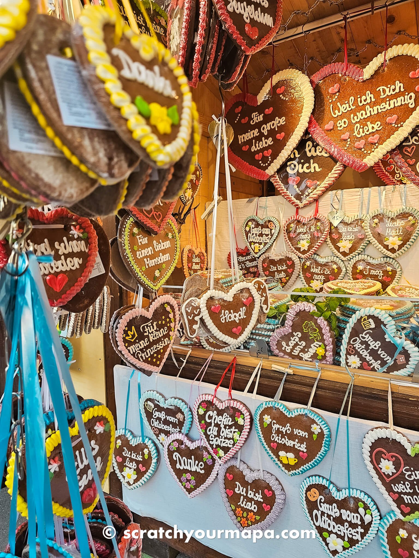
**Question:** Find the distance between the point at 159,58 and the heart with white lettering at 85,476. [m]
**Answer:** From the point at 159,58 to the heart with white lettering at 85,476 it is 0.565 meters.

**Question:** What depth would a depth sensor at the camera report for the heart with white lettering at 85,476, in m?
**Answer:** From where the picture was taken, the heart with white lettering at 85,476 is about 0.641 meters away.

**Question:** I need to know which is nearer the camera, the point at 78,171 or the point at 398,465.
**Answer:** When the point at 78,171 and the point at 398,465 are compared by distance to the camera, the closer is the point at 78,171.

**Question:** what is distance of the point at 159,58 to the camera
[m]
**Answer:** The distance from the camera to the point at 159,58 is 0.396 meters.

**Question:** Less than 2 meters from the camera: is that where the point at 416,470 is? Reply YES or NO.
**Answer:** YES

